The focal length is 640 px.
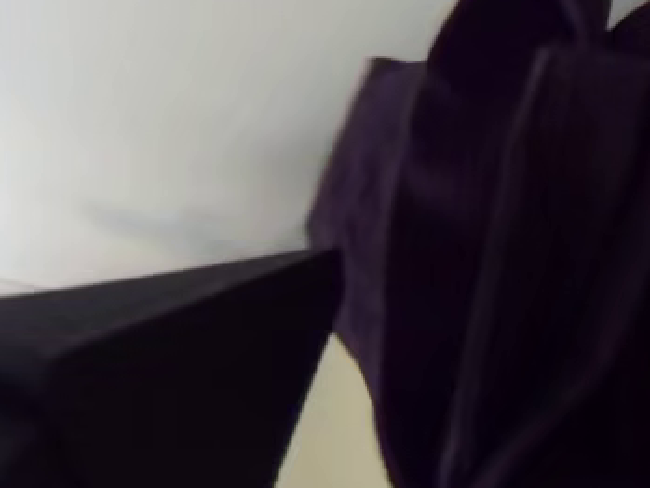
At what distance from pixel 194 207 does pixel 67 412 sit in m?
0.889

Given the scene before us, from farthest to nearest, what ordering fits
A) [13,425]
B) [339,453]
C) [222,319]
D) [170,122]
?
[170,122], [339,453], [222,319], [13,425]

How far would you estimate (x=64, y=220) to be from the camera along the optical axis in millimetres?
999

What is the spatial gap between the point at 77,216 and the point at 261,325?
967mm

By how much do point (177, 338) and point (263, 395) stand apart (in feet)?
0.079

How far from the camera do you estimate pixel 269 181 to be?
0.845 meters

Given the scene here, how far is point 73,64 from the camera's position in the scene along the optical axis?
60.1 cm

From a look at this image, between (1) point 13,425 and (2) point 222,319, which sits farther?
(2) point 222,319

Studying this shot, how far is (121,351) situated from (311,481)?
0.686 metres

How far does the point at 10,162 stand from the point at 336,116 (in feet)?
1.552

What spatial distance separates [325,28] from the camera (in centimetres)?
55.0

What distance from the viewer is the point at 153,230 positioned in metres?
1.022

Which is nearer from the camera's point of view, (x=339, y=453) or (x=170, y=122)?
(x=339, y=453)

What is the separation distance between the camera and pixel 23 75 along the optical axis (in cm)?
61.9

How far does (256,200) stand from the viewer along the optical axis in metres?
0.897

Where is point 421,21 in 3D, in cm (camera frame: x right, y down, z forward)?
(8.2, -19.5, 53.6)

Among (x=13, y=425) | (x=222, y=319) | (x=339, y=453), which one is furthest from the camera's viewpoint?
(x=339, y=453)

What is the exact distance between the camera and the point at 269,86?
2.095 ft

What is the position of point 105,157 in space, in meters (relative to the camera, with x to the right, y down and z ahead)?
(-0.287, -0.096, 0.790)

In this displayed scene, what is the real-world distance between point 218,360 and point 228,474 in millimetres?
18

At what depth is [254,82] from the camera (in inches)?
24.82

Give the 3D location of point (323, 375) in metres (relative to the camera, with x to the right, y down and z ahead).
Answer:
(-0.007, 0.141, 0.686)
